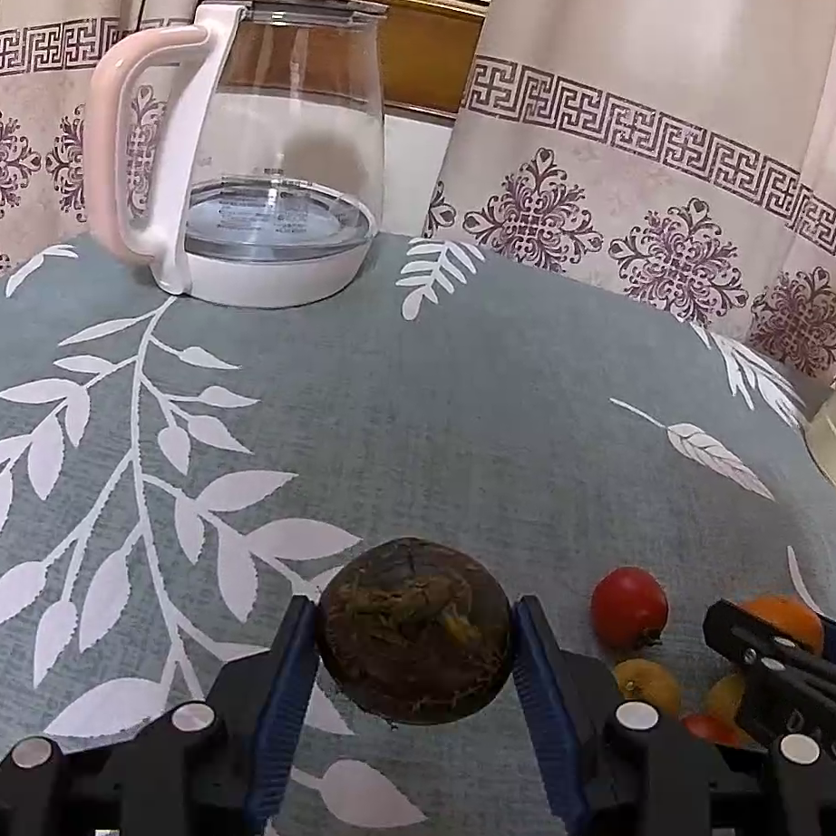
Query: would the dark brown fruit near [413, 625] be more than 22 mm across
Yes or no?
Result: Yes.
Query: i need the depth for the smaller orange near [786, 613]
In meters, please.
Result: It's roughly 0.172 m from the lens.
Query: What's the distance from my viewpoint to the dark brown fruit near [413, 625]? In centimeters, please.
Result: 10.5 cm or so.
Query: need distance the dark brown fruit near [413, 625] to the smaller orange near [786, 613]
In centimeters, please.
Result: It's about 15.9 cm.
